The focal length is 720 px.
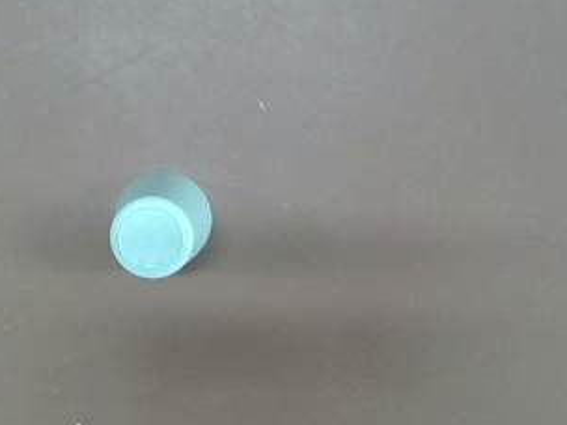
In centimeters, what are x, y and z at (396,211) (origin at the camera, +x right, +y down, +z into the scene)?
(8.7, -0.1, 57.3)

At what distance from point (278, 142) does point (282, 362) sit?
17.7 cm

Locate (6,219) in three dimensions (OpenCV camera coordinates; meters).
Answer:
(-0.219, 0.005, 0.554)

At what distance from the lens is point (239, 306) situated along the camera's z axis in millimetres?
577

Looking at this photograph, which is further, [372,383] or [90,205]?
[372,383]

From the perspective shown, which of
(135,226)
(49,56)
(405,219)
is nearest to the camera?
(135,226)

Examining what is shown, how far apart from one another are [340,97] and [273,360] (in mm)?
216

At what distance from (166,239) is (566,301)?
327 mm

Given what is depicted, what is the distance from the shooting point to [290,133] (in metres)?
0.558

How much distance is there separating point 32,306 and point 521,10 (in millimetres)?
444

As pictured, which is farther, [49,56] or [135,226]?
[49,56]

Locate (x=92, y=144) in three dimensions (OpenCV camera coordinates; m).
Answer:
(-0.149, -0.053, 0.550)

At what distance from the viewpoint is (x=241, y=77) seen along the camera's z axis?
54.9 cm

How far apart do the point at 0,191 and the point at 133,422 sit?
0.215 meters

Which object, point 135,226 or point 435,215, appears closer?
point 135,226

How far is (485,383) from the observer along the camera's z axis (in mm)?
600

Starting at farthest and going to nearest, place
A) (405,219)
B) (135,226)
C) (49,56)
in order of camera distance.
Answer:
1. (405,219)
2. (49,56)
3. (135,226)

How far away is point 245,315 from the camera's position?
0.579 metres

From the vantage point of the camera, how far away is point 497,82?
0.562 m

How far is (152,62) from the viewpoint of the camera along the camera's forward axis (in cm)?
54.3

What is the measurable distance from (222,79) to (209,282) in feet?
0.524

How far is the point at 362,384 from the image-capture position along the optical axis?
594 mm

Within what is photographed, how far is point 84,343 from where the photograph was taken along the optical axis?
1.884ft
